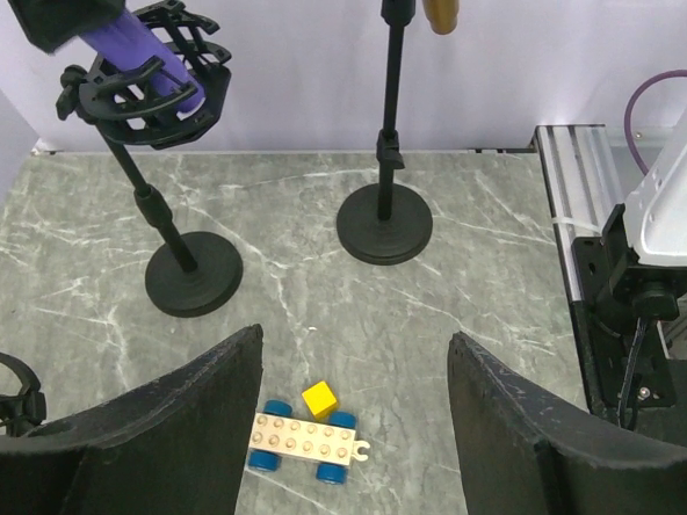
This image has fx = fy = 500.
**Question:** distance left right from fingers to the round-base stand seen at (189,295) in cm? Roughly is fine. Return JSON. Positive means right.
**Answer:** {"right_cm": -20}

**Question:** Right or left: which way to slide the gripper toward the purple microphone seen at (124,41)? Return JSON.
**Answer:** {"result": "left"}

**Question:** Distance, please: fingertips to the small tripod stand seen at (384,231). Use cm. Roughly is fine. Return JSON.
**Answer:** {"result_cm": 45}

**Question:** Question for the scene: gripper goes 40 centimeters ahead in its facing direction — is the purple microphone seen at (124,41) still beyond it? Return JSON.
**Answer:** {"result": false}

